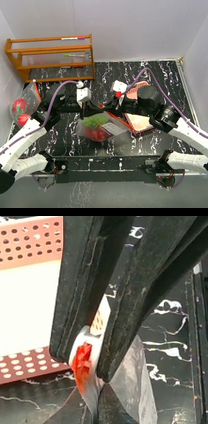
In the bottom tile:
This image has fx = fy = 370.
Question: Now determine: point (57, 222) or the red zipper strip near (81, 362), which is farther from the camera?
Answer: Point (57, 222)

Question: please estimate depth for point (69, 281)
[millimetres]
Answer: 116 mm

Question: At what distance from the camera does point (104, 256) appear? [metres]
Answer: 0.121 m

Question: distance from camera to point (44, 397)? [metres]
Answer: 0.452 m

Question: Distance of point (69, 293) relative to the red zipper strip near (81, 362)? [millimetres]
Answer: 23 mm

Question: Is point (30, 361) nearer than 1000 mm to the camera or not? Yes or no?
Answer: Yes

